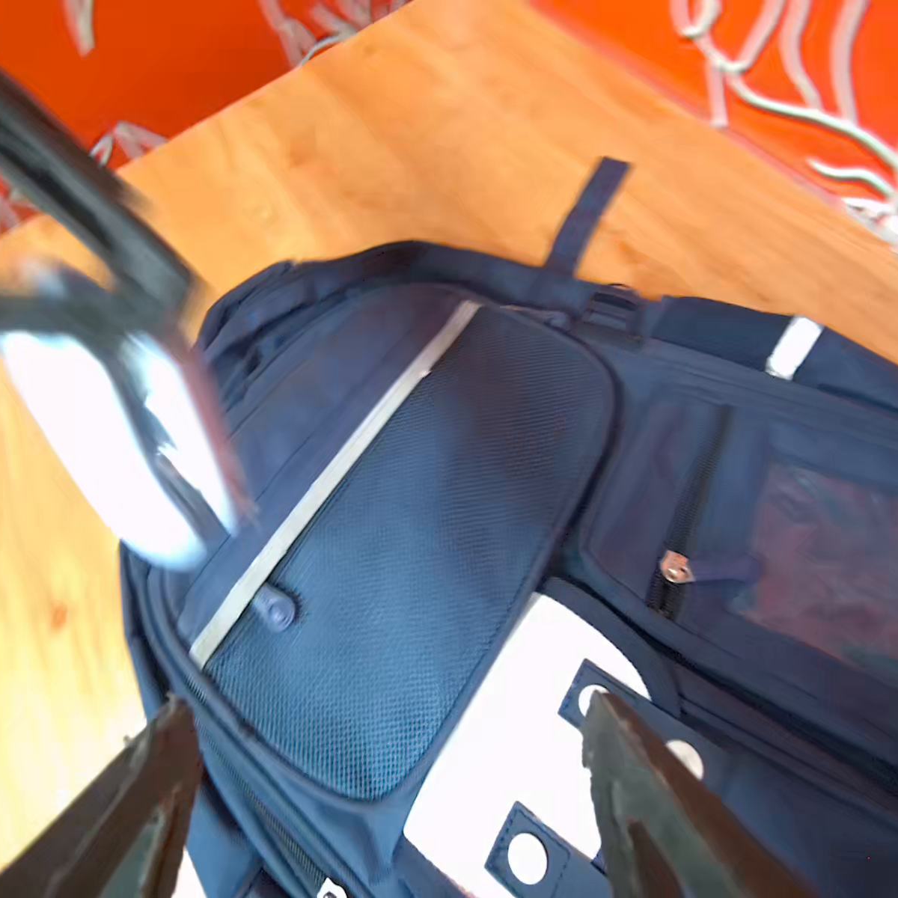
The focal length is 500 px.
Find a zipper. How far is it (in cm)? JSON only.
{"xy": [672, 572], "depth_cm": 23.0}
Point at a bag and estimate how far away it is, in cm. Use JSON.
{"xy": [572, 484], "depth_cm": 25.0}
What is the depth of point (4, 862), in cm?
26.8
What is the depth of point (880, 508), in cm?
22.2
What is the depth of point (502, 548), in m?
0.24
